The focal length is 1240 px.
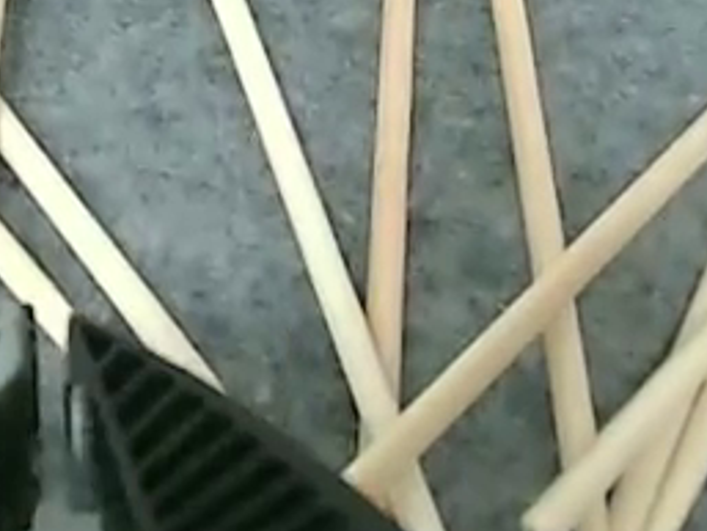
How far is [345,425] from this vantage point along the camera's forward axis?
19.5 centimetres

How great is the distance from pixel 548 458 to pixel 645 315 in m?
0.031

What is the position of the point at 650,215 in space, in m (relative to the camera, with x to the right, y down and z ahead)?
(0.049, -0.009, 0.217)

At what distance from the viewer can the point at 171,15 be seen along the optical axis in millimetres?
214

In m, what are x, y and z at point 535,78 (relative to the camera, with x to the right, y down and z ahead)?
(0.032, -0.033, 0.223)

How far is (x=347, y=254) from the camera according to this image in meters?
0.205

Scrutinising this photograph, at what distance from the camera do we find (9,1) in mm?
208

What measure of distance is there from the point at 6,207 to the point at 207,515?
105mm

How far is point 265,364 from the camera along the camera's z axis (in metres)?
0.195

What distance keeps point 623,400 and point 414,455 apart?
4.0 centimetres

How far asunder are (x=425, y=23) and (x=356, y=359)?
0.067m

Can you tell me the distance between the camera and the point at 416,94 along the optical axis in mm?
220

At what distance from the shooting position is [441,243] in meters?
0.210

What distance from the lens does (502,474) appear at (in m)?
0.197

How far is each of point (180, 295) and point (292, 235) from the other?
22mm

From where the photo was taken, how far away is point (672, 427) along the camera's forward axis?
20.4cm

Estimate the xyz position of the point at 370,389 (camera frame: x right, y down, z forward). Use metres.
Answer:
(0.002, 0.019, 0.193)

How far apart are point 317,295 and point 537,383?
0.122ft
